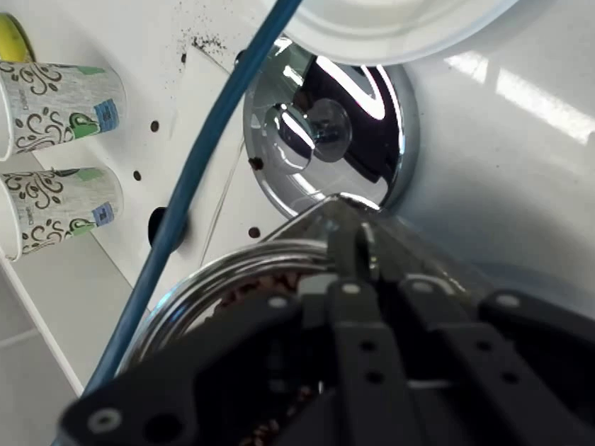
the chrome lid @ x=331, y=129 z-depth	30.8 centimeters.
farther from viewpoint the surface at x=363, y=392 vs the surface at x=522, y=197	The surface at x=522, y=197.
viewer distance to the surface at x=426, y=388	9.9 centimeters.
which nearer the surface at x=298, y=403 vs the surface at x=518, y=127	The surface at x=298, y=403.
the surface at x=104, y=88 observed depth	46.7 centimeters.
the surface at x=559, y=229 camera depth	25.0 centimeters.
